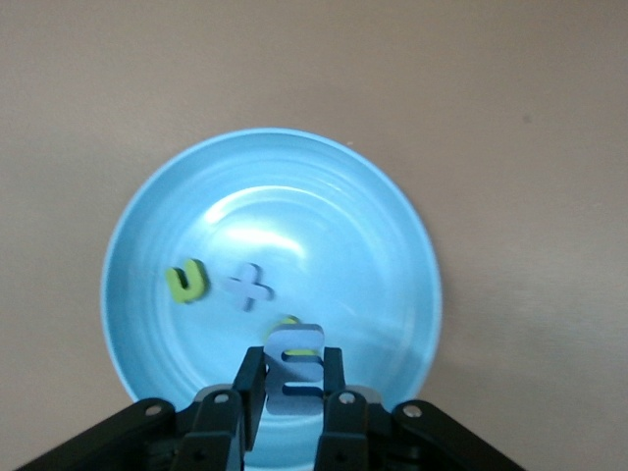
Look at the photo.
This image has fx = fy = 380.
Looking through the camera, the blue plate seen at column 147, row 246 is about 23.8 centimetres away.
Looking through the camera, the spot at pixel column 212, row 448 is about 8.8 centimetres away.
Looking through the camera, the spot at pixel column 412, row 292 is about 22.2 centimetres away.
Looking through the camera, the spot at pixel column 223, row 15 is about 25.3 centimetres away.
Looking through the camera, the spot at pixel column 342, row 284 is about 23.4 centimetres away.
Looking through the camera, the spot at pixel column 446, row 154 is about 23.6 centimetres away.
